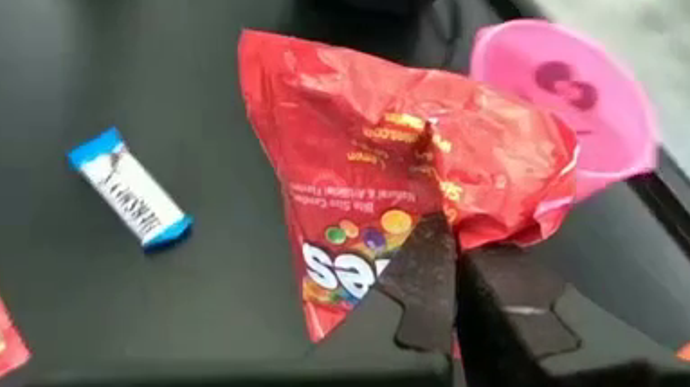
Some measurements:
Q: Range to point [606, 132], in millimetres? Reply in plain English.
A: The depth is 453 millimetres.
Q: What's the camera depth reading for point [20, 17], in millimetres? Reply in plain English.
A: Close to 465 millimetres.
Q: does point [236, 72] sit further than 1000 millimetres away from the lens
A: No.
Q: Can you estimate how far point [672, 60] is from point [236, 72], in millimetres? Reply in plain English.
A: I get 2247 millimetres.
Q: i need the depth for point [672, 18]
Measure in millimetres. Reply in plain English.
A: Roughly 2359 millimetres.
